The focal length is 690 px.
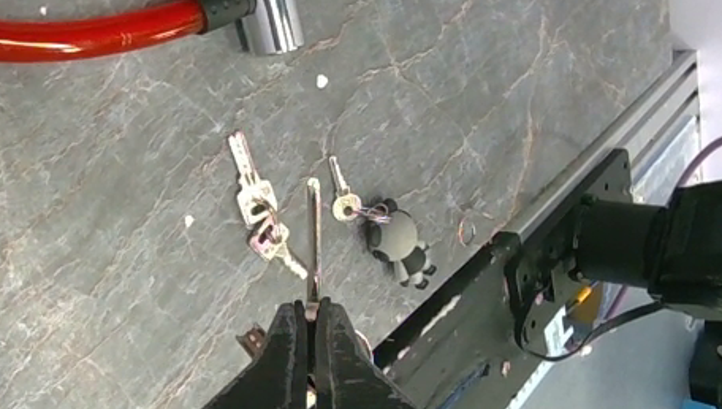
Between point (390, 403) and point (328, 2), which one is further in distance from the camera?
point (328, 2)

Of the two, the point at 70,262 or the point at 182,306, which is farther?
the point at 182,306

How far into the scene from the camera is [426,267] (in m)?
0.385

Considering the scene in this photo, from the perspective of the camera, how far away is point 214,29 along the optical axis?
0.270 metres

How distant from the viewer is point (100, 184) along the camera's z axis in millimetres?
250

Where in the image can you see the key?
(312,236)

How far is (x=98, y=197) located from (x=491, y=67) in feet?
0.908

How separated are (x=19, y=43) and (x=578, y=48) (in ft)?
1.394

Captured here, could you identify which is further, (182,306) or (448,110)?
(448,110)

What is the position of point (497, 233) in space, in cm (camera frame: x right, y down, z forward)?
(9.3, 2.0, 47.5)

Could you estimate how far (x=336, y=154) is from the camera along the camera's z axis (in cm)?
34.4

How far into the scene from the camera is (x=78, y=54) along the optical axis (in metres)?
0.229

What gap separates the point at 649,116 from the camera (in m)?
0.651

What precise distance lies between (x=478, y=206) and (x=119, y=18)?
0.271 metres

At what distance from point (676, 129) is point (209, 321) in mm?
579

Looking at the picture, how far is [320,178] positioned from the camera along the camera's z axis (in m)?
0.337

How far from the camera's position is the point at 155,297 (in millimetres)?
272

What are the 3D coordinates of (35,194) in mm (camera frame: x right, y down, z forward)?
(-113, -4, 232)
